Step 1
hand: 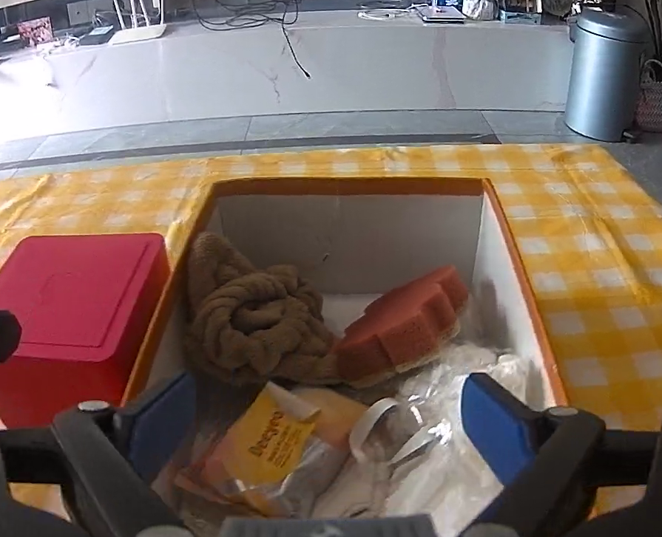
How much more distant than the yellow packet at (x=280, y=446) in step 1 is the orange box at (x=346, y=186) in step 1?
Approx. 0.106 m

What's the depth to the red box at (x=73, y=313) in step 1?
Approx. 0.295 m

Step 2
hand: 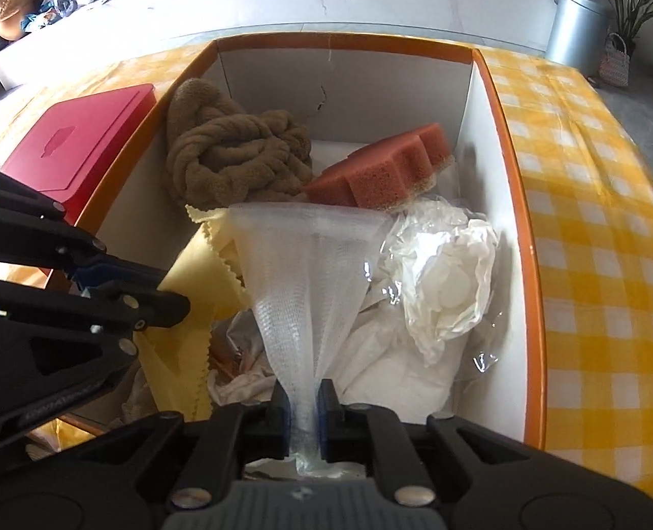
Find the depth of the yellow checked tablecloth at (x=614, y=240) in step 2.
Approx. 0.276 m

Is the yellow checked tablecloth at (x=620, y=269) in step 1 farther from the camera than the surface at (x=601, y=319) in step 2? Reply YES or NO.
YES

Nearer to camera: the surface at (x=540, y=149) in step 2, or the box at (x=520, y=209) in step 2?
The box at (x=520, y=209) in step 2

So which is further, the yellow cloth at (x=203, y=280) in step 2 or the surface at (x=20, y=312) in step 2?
The yellow cloth at (x=203, y=280) in step 2

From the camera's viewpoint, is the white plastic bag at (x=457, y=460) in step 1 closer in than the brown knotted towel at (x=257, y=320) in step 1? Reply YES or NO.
YES

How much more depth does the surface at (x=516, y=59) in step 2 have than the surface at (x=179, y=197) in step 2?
Approx. 0.235 m

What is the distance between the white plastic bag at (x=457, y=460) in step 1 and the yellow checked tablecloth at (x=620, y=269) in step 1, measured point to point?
Approx. 0.318 m

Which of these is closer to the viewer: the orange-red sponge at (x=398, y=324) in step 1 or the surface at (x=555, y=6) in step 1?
The orange-red sponge at (x=398, y=324) in step 1

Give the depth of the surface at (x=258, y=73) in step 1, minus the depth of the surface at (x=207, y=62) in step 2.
1.447 m

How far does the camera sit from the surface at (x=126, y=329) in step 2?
Approx. 0.122 m

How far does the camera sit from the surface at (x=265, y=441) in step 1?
Approx. 0.307 m

